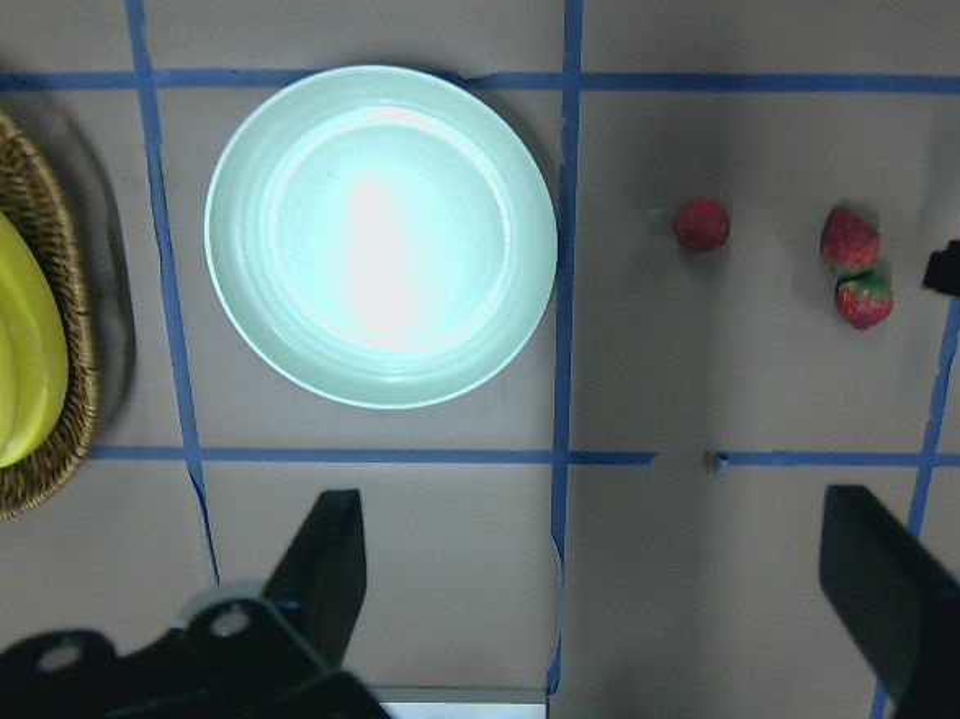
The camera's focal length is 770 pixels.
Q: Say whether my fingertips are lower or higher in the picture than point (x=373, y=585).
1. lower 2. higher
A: 2.
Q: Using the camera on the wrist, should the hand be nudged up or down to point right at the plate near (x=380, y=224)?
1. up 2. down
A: 1.
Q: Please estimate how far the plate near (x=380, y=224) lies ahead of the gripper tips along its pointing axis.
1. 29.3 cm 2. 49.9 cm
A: 1.
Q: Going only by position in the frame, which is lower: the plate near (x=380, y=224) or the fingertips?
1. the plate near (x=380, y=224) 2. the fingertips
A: 2.
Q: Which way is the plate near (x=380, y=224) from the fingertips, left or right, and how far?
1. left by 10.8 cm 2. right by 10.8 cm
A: 1.
